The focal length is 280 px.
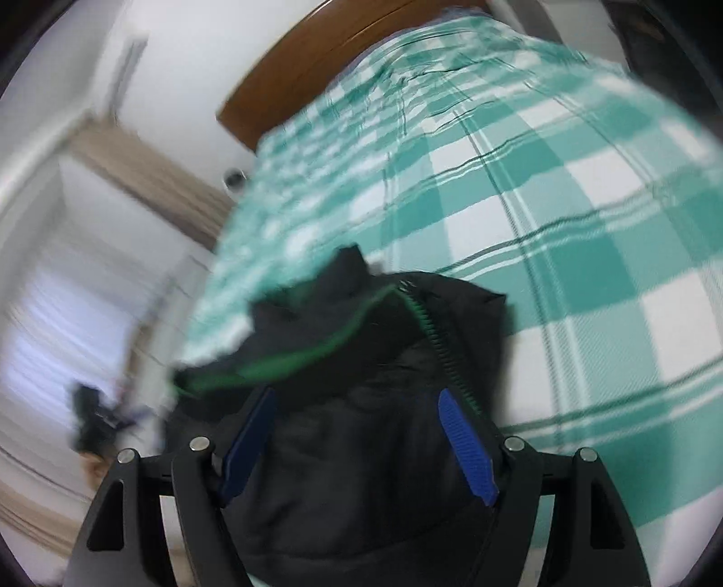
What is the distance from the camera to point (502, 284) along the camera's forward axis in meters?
0.233

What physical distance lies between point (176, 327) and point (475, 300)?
2.199 m

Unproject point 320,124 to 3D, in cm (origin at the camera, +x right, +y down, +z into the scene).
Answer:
(-16.5, -85.6, 106.3)

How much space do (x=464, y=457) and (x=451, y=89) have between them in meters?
0.732

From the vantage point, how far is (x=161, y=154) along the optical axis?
1.695m

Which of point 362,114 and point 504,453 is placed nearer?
point 504,453

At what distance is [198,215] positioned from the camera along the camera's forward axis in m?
1.982

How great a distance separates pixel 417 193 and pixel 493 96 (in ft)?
0.953

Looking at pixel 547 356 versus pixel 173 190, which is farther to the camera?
pixel 173 190

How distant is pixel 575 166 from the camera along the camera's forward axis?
210mm

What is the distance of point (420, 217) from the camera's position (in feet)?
1.164

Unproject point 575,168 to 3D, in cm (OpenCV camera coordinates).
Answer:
(24.5, -16.1, 20.9)

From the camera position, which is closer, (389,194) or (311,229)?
(389,194)

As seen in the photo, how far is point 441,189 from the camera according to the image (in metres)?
0.351

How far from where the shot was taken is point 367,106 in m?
0.839

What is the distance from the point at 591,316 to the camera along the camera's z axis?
0.161 m

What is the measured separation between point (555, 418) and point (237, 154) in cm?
230.1
